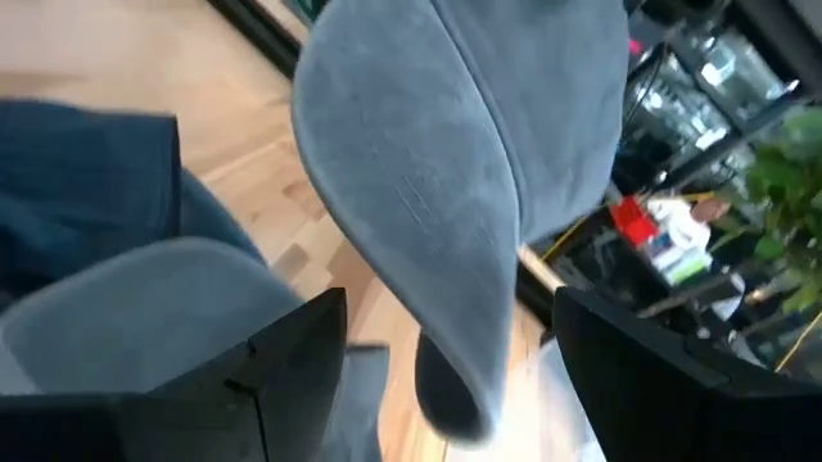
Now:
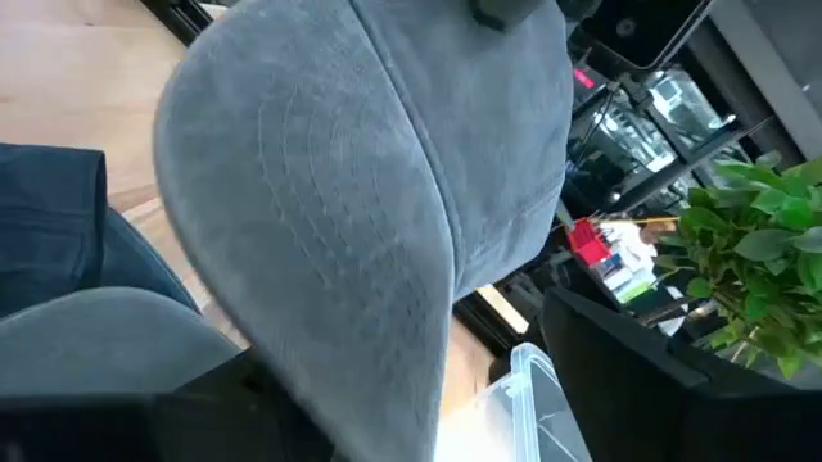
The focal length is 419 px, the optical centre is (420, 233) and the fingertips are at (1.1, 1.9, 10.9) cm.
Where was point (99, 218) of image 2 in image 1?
[176, 177]
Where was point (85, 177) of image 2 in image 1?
[162, 140]
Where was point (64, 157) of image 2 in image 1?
[144, 122]
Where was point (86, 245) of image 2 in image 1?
[166, 200]
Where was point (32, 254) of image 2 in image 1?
[120, 207]
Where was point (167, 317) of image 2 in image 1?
[242, 270]
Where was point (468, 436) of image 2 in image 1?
[521, 403]
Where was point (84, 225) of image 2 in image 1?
[163, 182]
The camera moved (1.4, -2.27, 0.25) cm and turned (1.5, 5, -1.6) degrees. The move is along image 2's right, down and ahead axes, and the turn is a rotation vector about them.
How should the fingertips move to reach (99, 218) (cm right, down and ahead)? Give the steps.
Match in image 1: (176, 177)
Lens distortion: small
Corrected for the turn = (176, 177) rotated by (-1.5, -5, 1.6) degrees = (127, 178)
Shift in y = 178 - 218 = -40 px
Pixels from centre = 178 - 233 = -55 px
Depth = (focal length · move down - pixels from centre · move ahead) / shift = (419 · (-2.27) - (-55) · 0.25) / (-40) = (-951.13 - (-13.75)) / (-40) = -937.38 / (-40) = 23.4 cm
Right of the camera ≈ -18.2 cm
Down from the camera ≈ -0.9 cm
Offset = (right, down, depth) - fingertips = (-18.2, -0.9, 23.4) - (1.1, 1.9, 10.9) = (-19.3, -2.8, 12.5) cm
Would closing now pinch that exact spot? no
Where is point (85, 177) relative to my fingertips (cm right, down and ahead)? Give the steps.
Match in image 1: (162, 140)
Lens distortion: small
Corrected for the turn = (162, 140) rotated by (-1.5, -5, 1.6) degrees = (113, 138)
Shift in y = 138 - 177 = -39 px
Pixels from centre = 138 - 233 = -95 px
Depth = (focal length · move down - pixels from centre · move ahead) / shift = (419 · (-2.27) - (-95) · 0.25) / (-39) = (-951.13 - (-23.75)) / (-39) = -927.38 / (-39) = 23.8 cm
Right of the camera ≈ -19.3 cm
Down from the camera ≈ -3.2 cm
Offset = (right, down, depth) - fingertips = (-19.3, -3.2, 23.8) - (1.1, 1.9, 10.9) = (-20.4, -5.1, 12.9) cm
Would closing now pinch that exact spot? no
